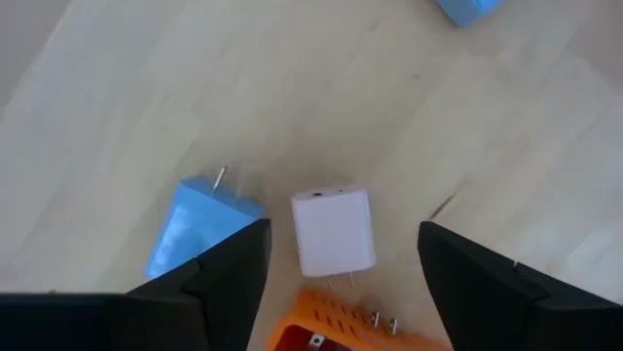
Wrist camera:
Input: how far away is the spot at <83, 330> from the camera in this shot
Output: 0.04 m
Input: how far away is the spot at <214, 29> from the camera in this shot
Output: 0.17 m
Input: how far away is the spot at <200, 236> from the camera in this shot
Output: 0.16 m
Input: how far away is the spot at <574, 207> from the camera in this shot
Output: 0.20 m
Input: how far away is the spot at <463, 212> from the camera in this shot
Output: 0.20 m
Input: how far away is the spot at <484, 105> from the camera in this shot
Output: 0.19 m
